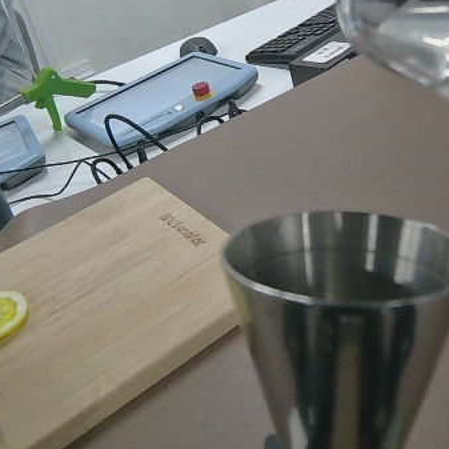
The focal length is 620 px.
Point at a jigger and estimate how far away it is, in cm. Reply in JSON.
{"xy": [327, 267], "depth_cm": 13.8}
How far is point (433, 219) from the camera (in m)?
0.510
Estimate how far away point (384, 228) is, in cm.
13.8
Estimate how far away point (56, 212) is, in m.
0.642
